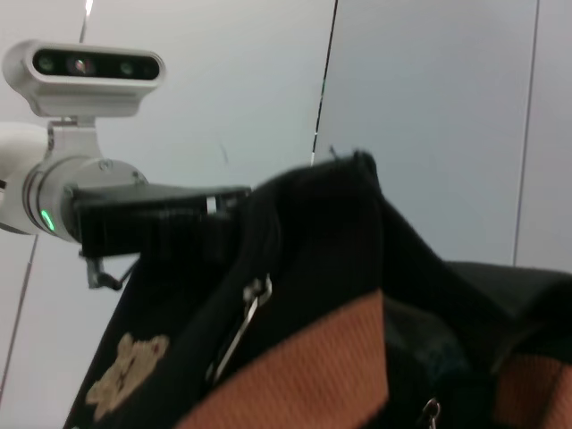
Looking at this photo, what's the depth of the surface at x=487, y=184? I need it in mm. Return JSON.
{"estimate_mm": 714}
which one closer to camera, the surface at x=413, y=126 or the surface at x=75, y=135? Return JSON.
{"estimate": "surface at x=75, y=135"}
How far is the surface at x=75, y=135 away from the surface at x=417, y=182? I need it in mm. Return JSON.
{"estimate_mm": 533}
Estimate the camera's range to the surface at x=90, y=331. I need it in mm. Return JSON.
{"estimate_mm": 734}
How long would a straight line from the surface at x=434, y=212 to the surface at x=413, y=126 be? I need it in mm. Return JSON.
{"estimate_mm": 145}
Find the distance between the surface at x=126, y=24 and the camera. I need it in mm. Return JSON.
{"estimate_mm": 757}
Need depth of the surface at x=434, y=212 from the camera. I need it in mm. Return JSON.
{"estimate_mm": 767}
